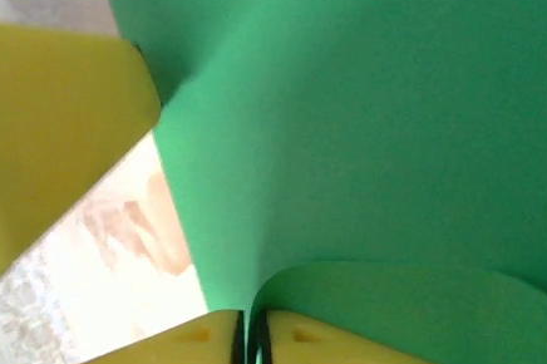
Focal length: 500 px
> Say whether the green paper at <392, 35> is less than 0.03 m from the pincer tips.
No.
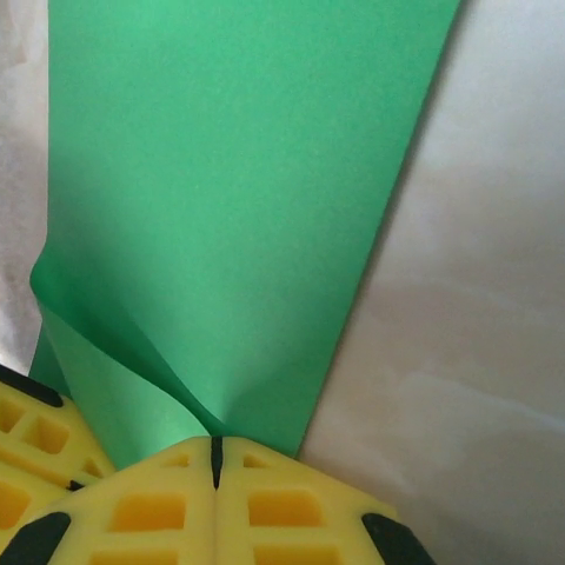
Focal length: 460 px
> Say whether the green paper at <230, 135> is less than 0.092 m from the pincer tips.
Yes.
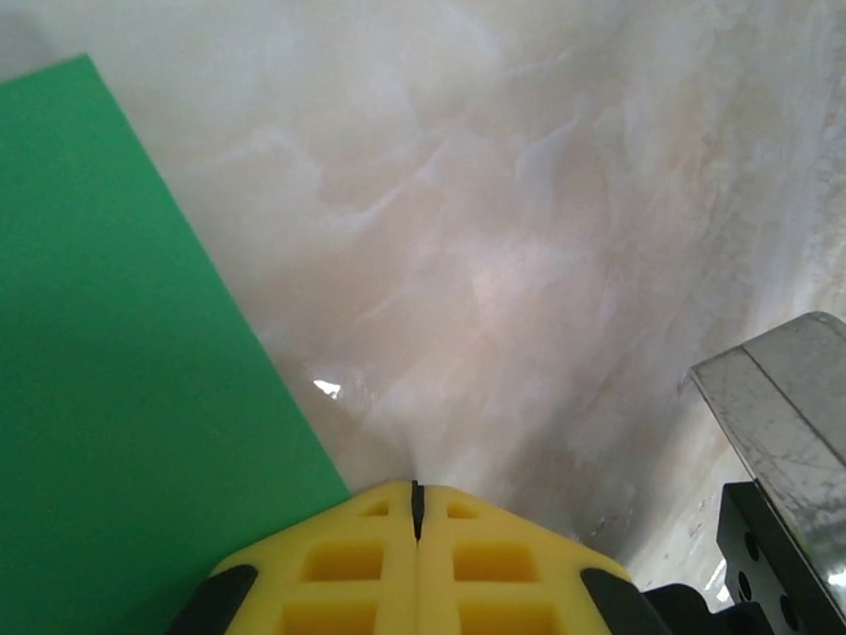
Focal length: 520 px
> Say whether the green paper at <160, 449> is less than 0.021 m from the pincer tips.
No.
